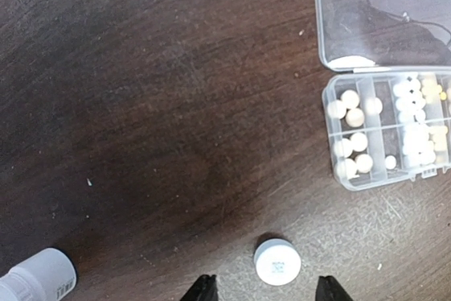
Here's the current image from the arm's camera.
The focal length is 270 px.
Q: If the white cap seen at (277, 261) were pushed straight toward the white bottle seen at (52, 279), which way would it move from the camera's view, left or right?
A: left
Q: Would a small pan to the left move the white bottle seen at (52, 279) closer to the edge of the picture?
A: no
